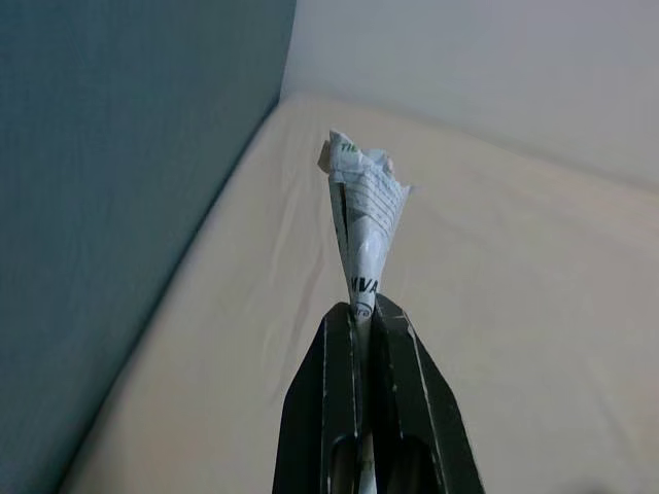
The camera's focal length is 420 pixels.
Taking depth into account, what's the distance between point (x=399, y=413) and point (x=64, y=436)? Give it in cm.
28.2
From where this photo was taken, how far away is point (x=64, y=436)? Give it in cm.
26.5
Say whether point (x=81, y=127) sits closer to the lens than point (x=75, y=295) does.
yes
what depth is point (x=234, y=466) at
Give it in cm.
27.4
